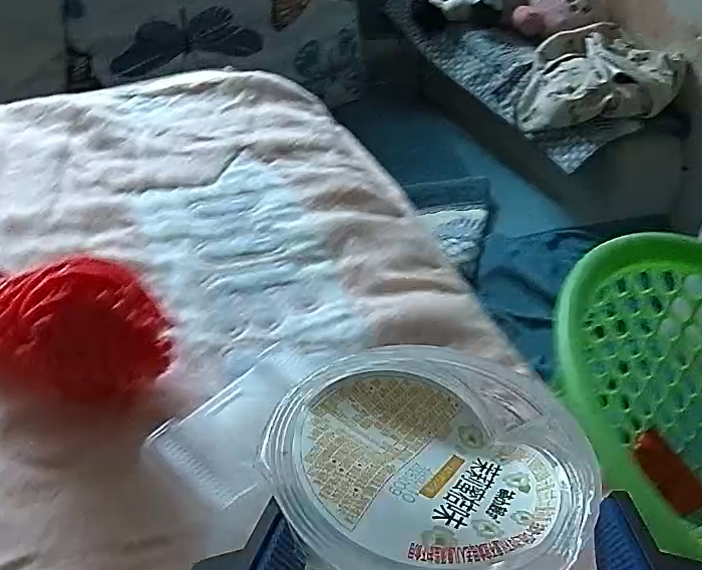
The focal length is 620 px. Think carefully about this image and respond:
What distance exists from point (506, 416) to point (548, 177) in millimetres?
933

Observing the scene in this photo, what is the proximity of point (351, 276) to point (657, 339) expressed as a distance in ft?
0.788

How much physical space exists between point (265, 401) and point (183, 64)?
93.8 cm

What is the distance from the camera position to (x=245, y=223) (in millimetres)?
344

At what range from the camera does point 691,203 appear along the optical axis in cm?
97.9

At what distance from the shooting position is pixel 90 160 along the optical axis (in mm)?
377

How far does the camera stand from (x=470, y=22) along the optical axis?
1.151m

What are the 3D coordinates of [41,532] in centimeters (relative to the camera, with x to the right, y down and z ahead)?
(-11.5, 8.4, 18.9)

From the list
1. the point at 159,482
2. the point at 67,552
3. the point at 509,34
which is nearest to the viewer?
the point at 67,552

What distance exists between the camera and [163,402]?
0.792 ft

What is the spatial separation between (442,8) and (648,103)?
1.595 feet

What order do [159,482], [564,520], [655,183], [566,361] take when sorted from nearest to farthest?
[564,520], [159,482], [566,361], [655,183]

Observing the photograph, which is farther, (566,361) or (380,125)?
(380,125)

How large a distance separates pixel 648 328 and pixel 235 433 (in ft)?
1.042

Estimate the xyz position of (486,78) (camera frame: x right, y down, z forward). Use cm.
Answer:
(24.2, -38.9, 109.0)

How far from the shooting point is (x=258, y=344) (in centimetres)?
27.5

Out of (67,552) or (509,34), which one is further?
(509,34)

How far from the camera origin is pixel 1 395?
0.759ft

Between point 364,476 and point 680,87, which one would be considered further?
point 680,87

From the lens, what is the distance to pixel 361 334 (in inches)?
11.08

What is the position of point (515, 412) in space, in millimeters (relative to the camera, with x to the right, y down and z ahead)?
(37, 29, 134)

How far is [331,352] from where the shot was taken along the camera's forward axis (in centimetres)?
27.3

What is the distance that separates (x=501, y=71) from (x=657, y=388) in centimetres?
78.9
